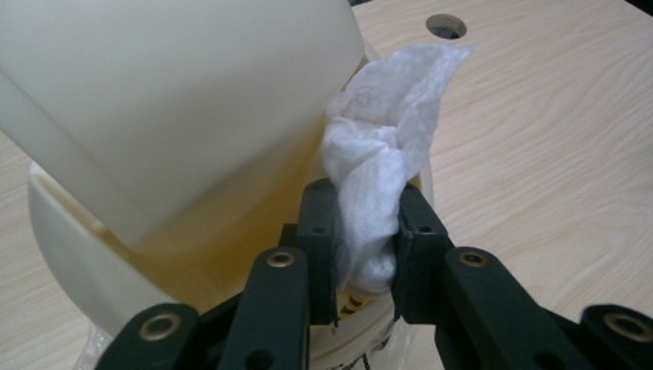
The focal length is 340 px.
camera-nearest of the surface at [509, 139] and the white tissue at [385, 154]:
The white tissue at [385, 154]
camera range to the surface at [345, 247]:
88 millimeters
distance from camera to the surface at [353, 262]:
87 millimeters
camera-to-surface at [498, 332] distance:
52 millimeters
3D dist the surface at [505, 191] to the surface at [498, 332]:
269 millimeters
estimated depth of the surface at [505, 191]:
287 millimeters
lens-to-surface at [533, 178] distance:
295 millimeters
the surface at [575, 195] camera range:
287 millimeters
